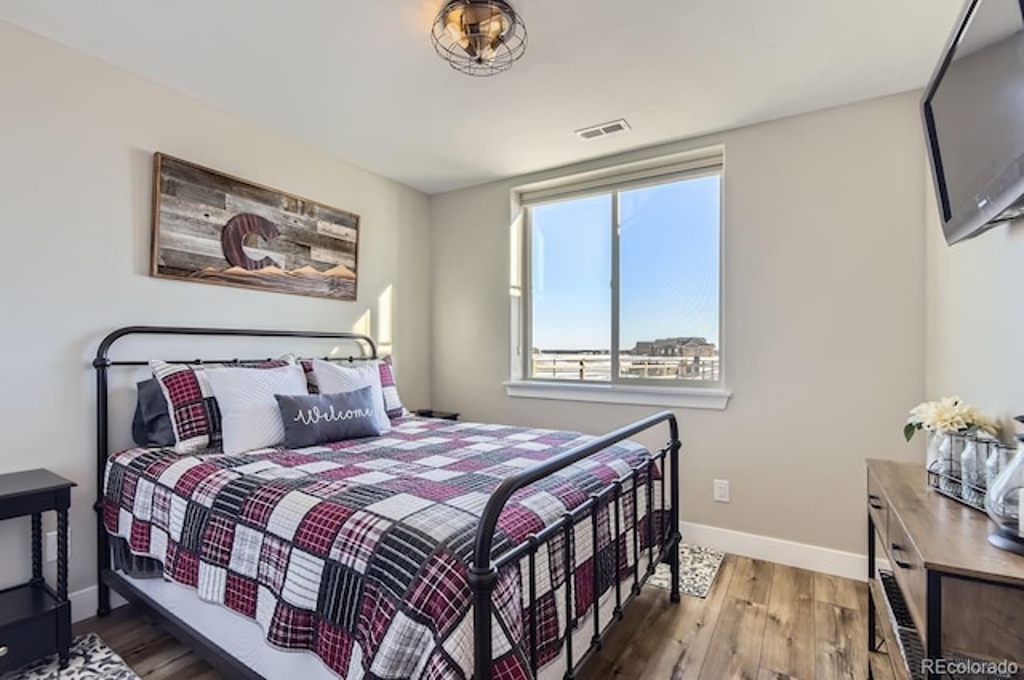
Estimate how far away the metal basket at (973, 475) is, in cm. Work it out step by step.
Edge pixels: (928, 452), (1017, 452)
True size ≈ 24.6 cm
Size in the image = 1017 − 928 = 89 px
Focal length ≈ 490 px
Distance = focal length × true size ÷ size in the image = 490 × 24.6 ÷ 89 = 135.4 cm
